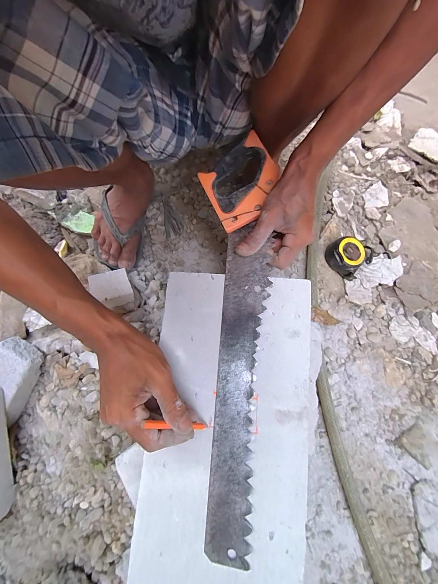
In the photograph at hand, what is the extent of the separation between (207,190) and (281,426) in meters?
0.345

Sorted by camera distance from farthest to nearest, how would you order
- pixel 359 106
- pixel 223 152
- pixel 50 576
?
pixel 223 152, pixel 50 576, pixel 359 106

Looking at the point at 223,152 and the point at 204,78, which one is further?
the point at 223,152

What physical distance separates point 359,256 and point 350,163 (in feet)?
0.911

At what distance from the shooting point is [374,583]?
1.209ft

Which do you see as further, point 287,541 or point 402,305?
point 402,305

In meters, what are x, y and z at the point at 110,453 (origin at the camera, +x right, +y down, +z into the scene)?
(-0.186, 0.276, 0.419)

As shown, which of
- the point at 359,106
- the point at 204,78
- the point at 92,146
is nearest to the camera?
the point at 92,146

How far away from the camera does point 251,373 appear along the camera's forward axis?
1.035ft

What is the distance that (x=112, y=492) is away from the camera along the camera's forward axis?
408 mm

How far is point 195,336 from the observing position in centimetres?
33.8

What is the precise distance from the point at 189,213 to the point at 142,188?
0.117 m

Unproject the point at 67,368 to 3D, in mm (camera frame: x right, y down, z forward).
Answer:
(-277, 140, 451)

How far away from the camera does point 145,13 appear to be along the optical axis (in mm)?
177

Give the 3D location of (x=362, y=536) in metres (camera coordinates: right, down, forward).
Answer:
(0.216, 0.368, 0.370)

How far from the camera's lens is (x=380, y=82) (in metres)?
0.259

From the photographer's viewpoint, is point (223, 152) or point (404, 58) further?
point (223, 152)

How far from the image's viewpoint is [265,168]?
36.6 cm

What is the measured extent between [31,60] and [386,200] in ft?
2.132

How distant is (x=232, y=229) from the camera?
35.9 cm

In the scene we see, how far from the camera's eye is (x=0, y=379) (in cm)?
41.3

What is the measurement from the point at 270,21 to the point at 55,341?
0.537 meters

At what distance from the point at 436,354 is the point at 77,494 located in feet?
2.243
